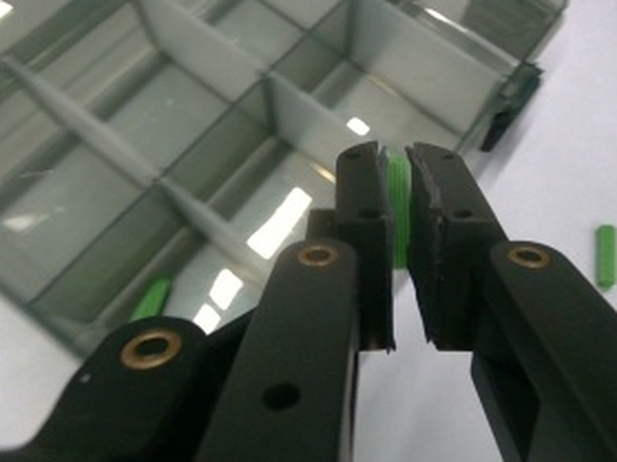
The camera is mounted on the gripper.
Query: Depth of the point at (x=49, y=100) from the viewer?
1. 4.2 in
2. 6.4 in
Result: 2. 6.4 in
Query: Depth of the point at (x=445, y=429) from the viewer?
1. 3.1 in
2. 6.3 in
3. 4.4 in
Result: 2. 6.3 in
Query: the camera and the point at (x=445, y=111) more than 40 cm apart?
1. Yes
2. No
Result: 2. No
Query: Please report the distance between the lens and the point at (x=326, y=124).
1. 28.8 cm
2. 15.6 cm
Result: 2. 15.6 cm
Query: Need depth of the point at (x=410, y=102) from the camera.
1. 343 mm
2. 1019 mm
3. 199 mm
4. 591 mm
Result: 3. 199 mm
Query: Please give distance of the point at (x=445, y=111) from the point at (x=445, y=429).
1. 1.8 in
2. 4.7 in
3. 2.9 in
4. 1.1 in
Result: 2. 4.7 in
